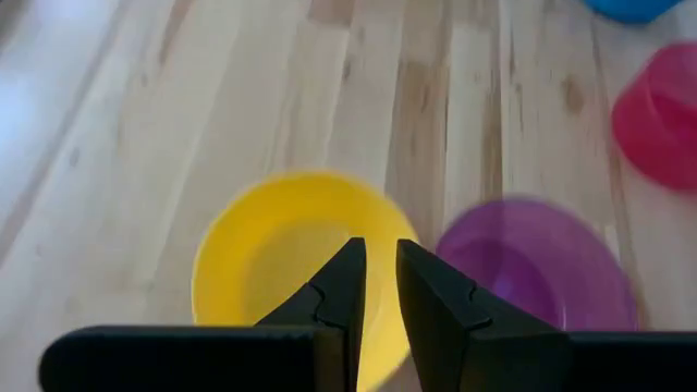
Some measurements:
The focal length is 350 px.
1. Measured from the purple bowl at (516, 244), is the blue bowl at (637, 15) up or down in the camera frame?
up
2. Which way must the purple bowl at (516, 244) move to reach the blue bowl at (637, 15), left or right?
right
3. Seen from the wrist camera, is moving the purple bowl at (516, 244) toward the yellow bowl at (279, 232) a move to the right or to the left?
left
